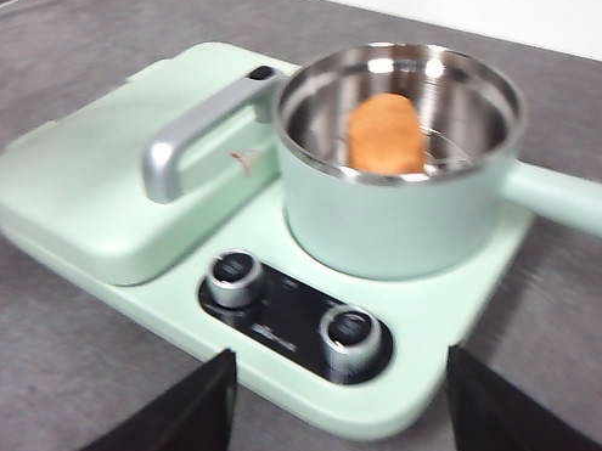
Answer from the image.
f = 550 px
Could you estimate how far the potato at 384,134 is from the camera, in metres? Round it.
0.33
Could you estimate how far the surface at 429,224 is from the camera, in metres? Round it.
0.31
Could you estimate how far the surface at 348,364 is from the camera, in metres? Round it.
0.30
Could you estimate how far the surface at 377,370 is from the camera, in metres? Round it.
0.30
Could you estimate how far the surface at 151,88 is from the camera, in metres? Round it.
0.48
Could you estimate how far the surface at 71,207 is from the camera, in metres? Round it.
0.37
